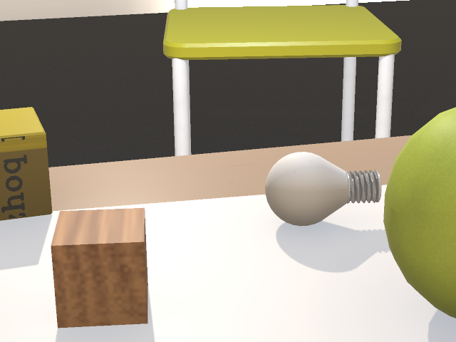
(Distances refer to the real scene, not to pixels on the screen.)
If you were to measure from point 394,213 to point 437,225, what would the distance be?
0.020 m

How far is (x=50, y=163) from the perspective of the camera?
2406 millimetres

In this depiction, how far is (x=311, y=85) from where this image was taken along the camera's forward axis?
3189 mm

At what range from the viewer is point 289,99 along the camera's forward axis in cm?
301.5

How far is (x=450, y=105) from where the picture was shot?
2.918 metres

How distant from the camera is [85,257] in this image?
0.945 feet

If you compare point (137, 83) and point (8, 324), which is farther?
point (137, 83)

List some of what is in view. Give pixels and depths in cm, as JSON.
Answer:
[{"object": "bulb", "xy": [315, 188], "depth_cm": 35.8}]

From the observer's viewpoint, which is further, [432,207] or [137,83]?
[137,83]

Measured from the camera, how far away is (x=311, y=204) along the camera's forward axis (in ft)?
1.177

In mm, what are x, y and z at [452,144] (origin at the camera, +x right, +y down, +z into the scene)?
(68, -8, 269)

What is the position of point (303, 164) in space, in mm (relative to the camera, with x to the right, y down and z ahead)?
(30, -3, 361)

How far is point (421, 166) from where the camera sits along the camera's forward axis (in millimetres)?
274

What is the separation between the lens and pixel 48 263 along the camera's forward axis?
13.50 inches

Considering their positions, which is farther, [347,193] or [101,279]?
[347,193]

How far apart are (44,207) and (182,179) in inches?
2.89

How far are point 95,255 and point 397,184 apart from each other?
0.099 meters
